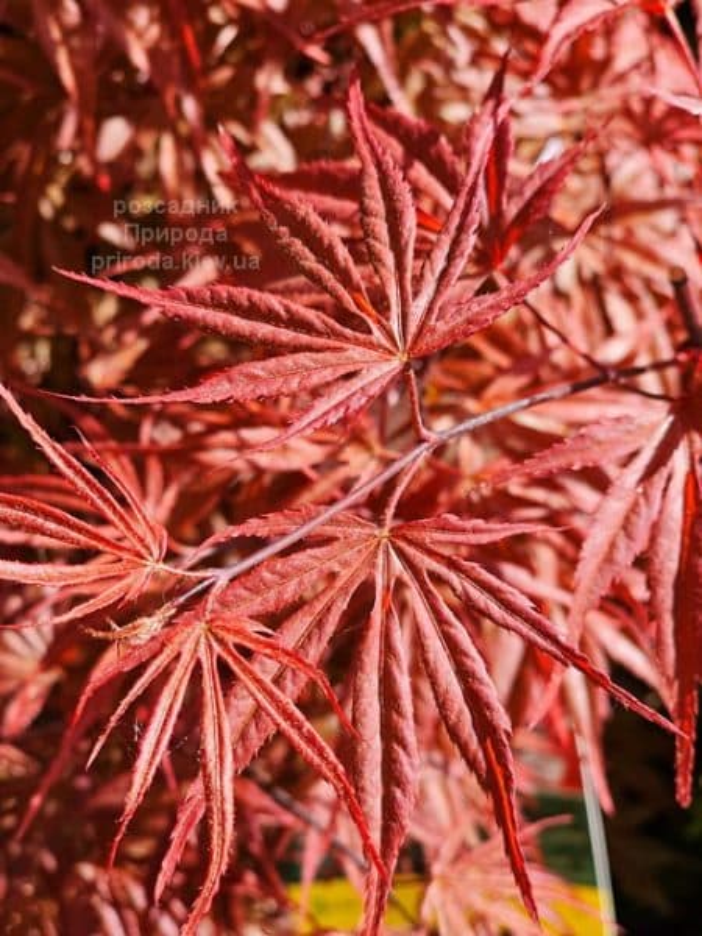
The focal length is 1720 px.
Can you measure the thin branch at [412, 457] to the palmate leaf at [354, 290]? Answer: 2.7 cm
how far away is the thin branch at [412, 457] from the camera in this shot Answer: 26.5 cm
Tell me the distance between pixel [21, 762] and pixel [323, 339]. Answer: 16.6 cm
